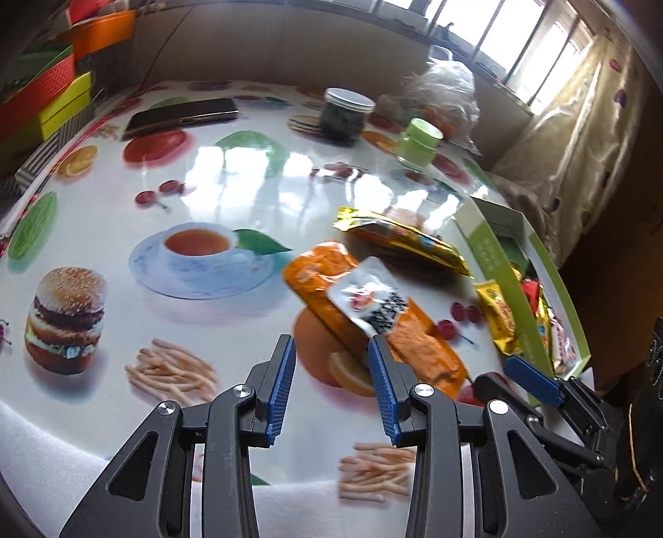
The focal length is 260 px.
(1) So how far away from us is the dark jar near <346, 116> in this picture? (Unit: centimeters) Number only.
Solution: 29.1
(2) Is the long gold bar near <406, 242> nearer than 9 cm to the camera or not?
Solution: No.
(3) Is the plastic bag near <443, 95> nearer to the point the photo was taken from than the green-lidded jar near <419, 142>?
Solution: No.
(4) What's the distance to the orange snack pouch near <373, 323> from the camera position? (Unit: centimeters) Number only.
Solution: 15.3
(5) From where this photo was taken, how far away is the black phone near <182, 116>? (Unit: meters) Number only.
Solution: 0.245
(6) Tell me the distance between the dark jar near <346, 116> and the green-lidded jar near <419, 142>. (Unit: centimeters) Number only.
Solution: 10.4
